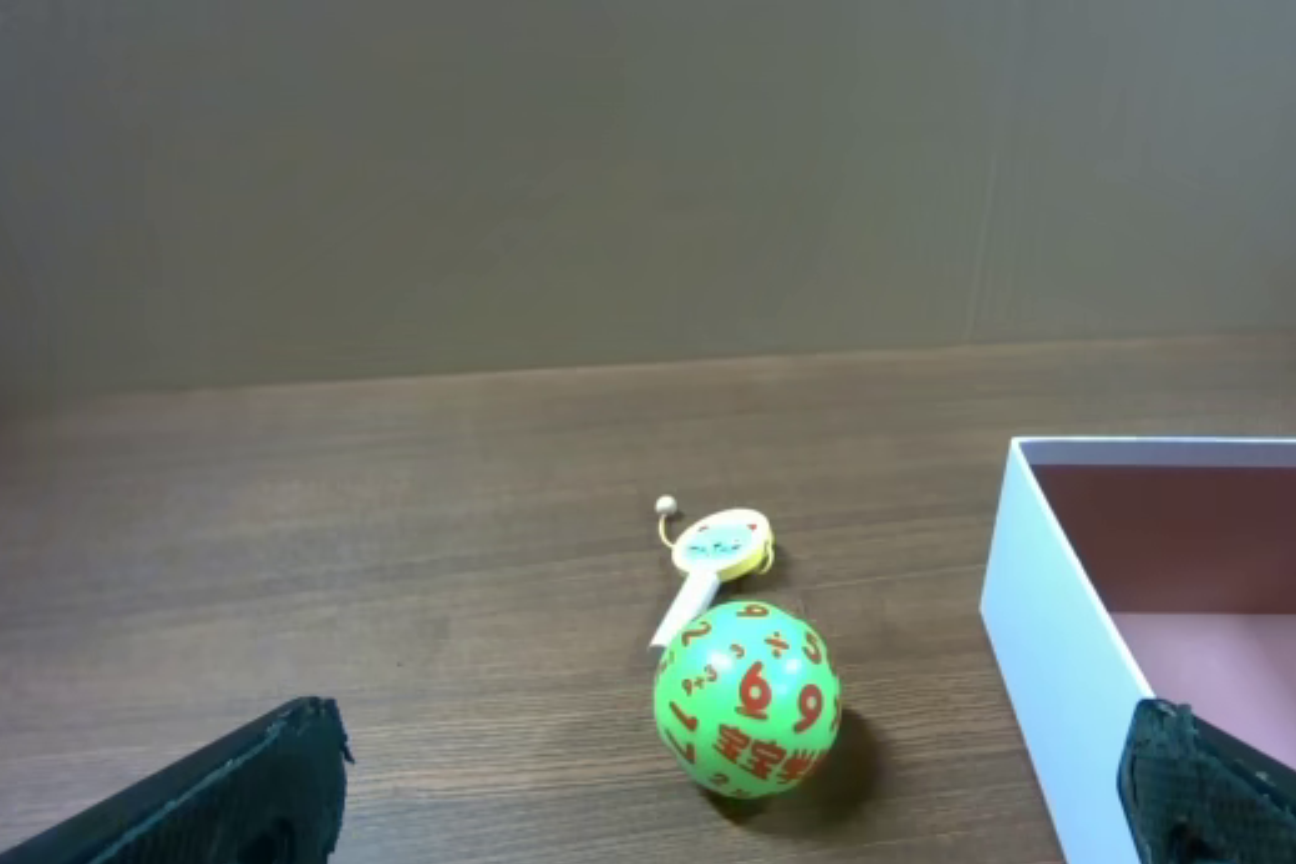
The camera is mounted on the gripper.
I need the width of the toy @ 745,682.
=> 2.4 in
